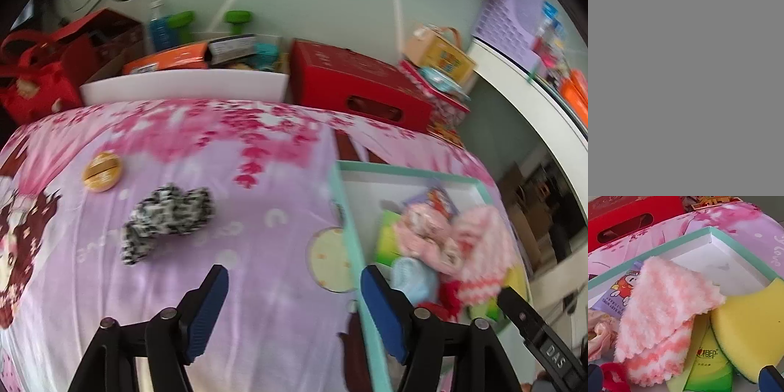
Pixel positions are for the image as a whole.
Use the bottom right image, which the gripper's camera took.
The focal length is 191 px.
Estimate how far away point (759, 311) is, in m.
0.150
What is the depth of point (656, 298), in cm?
15.9
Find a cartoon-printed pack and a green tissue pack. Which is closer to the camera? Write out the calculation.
Cartoon-printed pack: pixel (617, 294), depth ≈ 23.3 cm
Green tissue pack: pixel (708, 368), depth ≈ 15.3 cm
Compare the depths: 15.3 < 23.3
Closer: green tissue pack
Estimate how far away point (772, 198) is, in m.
0.830
